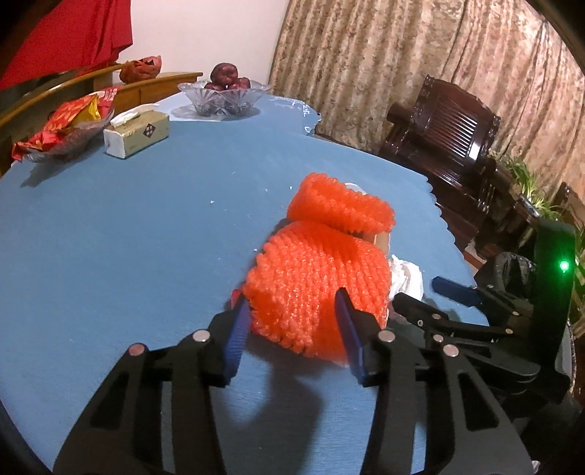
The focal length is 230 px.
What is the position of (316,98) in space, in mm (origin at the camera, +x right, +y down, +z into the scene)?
(223, -1423, 1944)

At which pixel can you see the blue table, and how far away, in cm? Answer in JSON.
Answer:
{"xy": [110, 227], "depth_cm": 19.5}

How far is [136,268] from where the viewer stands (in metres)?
0.171

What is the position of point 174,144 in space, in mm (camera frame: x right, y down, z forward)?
(-226, -181, 355)

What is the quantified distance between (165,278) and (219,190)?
143 mm

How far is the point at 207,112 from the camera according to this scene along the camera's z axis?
1.627 ft

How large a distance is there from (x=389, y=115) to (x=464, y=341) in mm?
1295

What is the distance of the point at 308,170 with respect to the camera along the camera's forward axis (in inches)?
14.05

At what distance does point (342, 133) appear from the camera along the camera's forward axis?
203.4 centimetres

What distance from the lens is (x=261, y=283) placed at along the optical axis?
130 millimetres

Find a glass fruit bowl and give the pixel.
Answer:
[223,97]

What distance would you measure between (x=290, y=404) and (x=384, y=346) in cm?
9.8

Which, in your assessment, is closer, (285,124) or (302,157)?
(302,157)

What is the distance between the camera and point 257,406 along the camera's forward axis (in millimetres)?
119

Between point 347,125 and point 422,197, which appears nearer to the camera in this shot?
point 422,197

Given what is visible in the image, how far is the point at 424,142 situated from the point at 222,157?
1.677 m

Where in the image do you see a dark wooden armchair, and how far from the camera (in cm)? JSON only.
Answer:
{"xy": [446, 135], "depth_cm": 131.1}

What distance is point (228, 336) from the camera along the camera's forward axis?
0.260 feet

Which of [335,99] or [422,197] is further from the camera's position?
[335,99]

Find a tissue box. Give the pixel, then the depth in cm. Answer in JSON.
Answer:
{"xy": [137, 133], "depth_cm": 29.5}

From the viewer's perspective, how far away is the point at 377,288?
0.140 m
